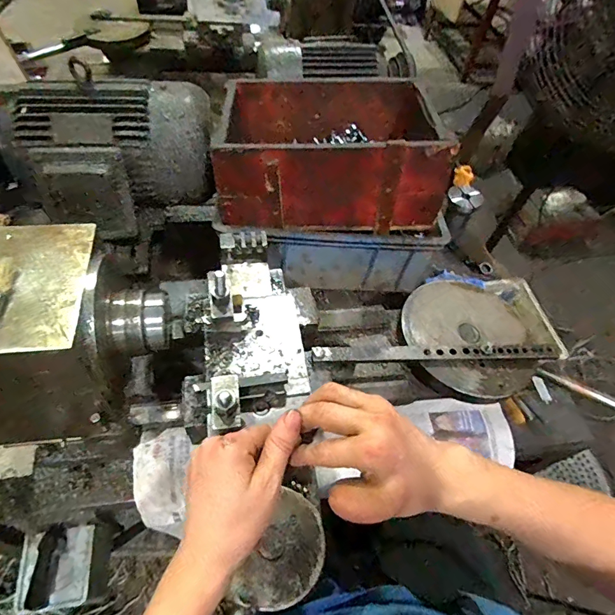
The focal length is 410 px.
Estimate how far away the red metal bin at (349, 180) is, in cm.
70.8
